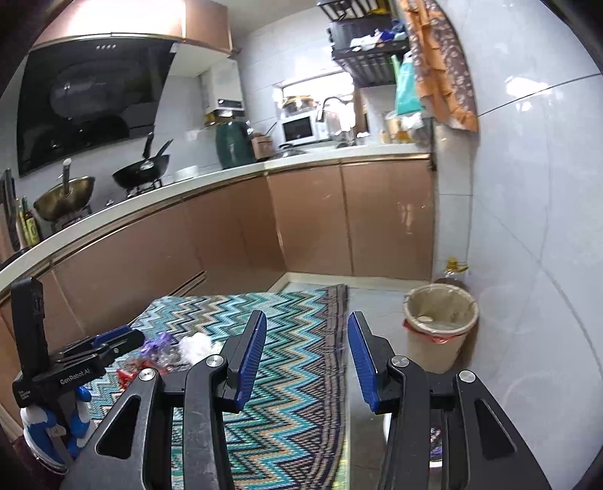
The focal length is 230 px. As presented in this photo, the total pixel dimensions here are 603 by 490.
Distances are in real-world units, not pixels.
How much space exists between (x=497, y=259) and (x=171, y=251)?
107.8 centimetres

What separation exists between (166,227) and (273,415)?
29.43 inches

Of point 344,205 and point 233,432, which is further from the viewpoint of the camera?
point 344,205

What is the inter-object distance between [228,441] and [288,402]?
0.367 feet

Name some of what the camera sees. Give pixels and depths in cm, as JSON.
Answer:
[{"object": "lined waste bin", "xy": [441, 328], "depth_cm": 59.7}]

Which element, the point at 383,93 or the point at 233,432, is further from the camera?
the point at 383,93

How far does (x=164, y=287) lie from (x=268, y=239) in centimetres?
70.9

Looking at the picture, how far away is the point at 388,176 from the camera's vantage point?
1019mm

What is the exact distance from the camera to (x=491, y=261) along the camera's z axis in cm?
53.8

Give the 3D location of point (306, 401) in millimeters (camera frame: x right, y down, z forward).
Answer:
(-2, 213, 293)

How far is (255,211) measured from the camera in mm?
1223

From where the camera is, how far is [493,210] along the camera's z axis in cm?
50.8

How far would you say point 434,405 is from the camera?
60 millimetres

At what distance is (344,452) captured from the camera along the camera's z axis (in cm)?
21.6

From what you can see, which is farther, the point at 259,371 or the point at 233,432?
the point at 259,371

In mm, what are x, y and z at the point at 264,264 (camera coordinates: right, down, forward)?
(-247, 43, 1322)

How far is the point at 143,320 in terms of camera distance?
21.14 inches

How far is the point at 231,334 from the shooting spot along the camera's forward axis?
465 mm
